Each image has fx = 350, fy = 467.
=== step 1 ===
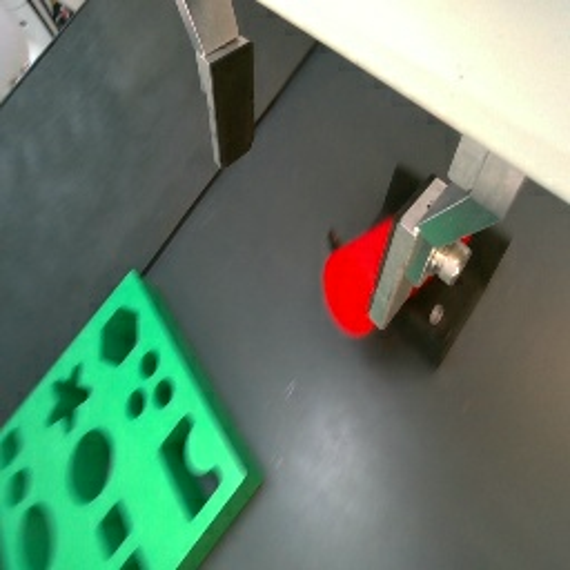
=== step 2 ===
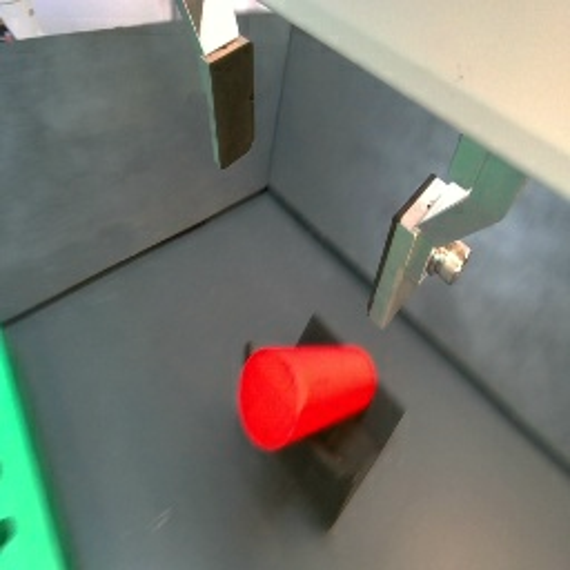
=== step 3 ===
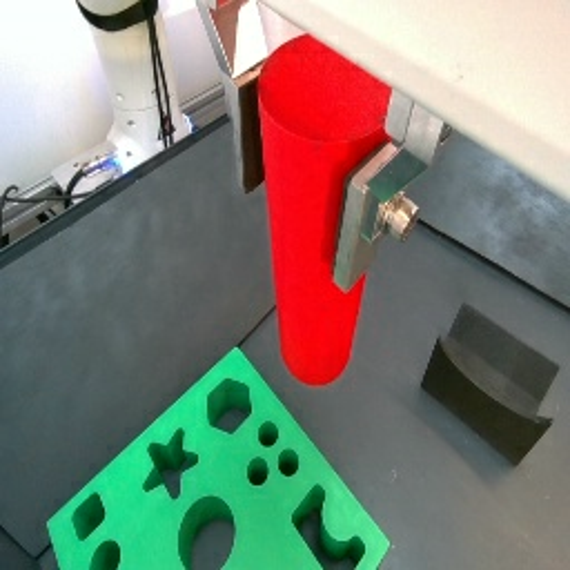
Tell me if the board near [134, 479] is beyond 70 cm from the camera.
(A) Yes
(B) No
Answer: B
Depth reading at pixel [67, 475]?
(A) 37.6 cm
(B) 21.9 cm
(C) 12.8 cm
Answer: A
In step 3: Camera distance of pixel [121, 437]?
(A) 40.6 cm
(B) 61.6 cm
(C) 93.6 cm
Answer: A
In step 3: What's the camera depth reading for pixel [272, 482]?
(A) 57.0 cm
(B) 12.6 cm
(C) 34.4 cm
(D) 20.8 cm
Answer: C
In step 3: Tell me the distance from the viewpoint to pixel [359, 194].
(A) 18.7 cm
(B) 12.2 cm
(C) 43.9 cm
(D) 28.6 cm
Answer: B
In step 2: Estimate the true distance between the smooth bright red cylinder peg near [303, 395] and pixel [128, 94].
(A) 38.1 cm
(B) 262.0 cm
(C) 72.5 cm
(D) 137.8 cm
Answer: A
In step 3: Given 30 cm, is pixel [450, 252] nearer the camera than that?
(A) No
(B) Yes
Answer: A
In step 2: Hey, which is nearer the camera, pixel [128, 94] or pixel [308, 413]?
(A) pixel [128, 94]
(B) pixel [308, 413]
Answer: B
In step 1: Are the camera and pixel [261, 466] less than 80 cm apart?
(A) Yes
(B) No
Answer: A
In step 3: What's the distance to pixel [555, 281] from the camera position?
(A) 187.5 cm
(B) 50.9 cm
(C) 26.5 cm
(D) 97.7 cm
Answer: B
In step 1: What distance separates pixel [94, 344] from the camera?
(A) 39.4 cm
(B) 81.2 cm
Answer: A
